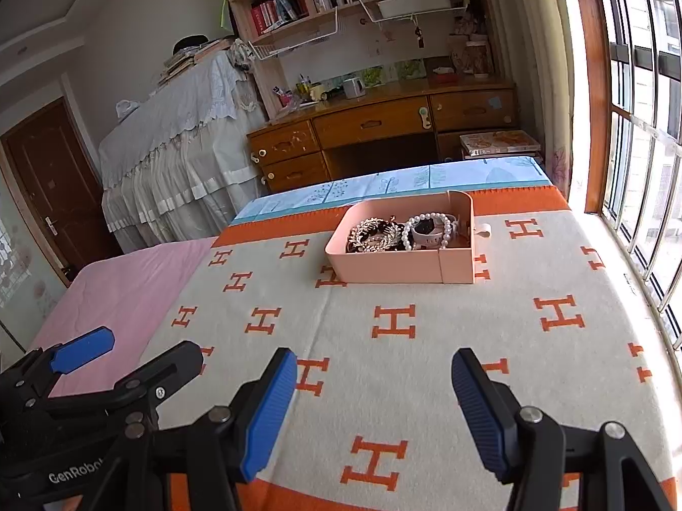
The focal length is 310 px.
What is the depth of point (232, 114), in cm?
126.6
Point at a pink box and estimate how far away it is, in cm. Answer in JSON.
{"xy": [449, 265], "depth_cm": 32.5}
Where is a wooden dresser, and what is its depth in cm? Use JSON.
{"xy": [402, 124], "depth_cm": 112.0}
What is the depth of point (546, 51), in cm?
51.5
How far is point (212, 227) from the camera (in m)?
1.536
